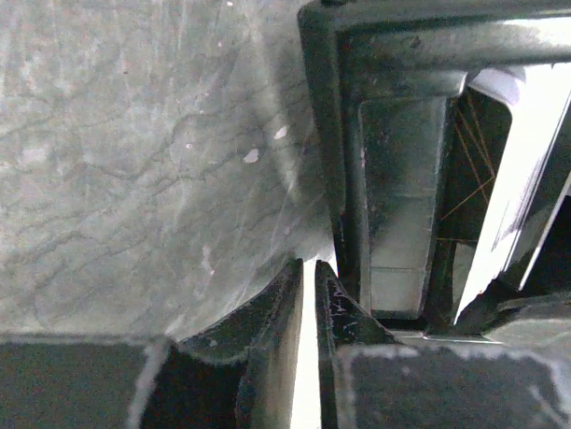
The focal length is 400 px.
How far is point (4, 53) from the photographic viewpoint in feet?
0.216

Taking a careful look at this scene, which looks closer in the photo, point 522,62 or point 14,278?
point 522,62

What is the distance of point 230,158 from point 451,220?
5.9 centimetres

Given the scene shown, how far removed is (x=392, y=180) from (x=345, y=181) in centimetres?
1.1

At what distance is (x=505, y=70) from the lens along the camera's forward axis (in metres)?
0.069

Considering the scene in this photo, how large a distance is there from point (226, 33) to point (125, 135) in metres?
0.030

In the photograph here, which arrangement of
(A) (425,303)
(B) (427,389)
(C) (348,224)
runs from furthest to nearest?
(A) (425,303), (C) (348,224), (B) (427,389)

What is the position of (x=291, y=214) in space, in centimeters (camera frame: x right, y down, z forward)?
(0.2, 0.0, 13.4)

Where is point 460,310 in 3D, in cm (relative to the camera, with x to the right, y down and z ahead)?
(5.6, 3.1, 12.4)

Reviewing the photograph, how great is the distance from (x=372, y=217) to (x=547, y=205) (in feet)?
0.160

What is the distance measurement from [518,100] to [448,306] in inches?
2.94

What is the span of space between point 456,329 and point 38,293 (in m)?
0.119

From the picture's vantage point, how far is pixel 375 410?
3.0 centimetres

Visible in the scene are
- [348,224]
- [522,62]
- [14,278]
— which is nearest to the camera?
[522,62]

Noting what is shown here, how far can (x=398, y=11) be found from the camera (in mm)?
63

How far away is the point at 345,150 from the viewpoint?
8.5cm

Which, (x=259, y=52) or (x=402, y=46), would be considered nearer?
(x=402, y=46)

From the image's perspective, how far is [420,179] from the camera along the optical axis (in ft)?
0.301

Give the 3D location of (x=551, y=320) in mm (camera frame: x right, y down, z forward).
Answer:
(59, 24, 84)

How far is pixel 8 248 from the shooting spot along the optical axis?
8.1 centimetres

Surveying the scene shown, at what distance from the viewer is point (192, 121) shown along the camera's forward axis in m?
0.093

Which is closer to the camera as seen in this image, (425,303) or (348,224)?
(348,224)

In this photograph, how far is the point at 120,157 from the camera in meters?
0.086
